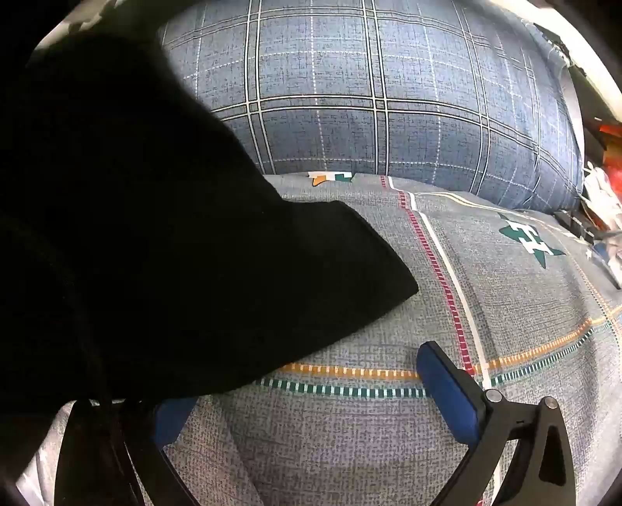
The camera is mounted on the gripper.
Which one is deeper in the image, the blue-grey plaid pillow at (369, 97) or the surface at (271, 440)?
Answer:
the blue-grey plaid pillow at (369, 97)
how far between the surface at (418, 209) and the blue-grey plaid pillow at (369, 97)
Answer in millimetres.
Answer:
164 millimetres
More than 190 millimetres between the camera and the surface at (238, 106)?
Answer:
yes
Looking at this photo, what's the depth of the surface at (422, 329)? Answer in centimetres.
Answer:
11.7 centimetres
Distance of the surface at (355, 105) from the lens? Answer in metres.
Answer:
0.239 metres
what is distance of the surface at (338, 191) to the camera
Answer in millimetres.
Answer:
236 millimetres
